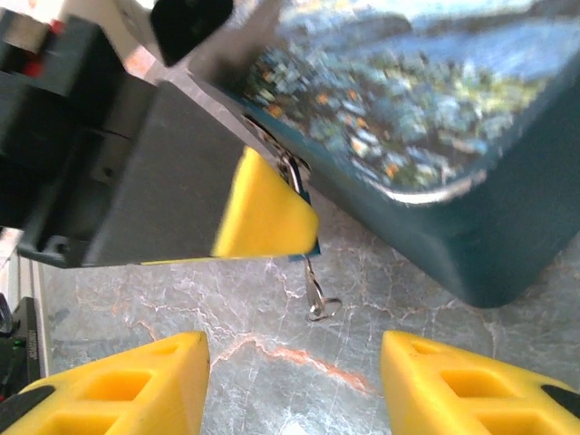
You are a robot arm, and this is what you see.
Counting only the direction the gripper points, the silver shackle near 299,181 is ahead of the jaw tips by 5.1 centimeters.
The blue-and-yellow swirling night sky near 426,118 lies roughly 6.6 centimeters from the fingertips.
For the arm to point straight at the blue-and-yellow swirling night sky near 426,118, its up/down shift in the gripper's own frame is 5.7 centimeters up.
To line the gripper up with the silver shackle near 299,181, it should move 0.2 centimeters to the right and 2.7 centimeters up.
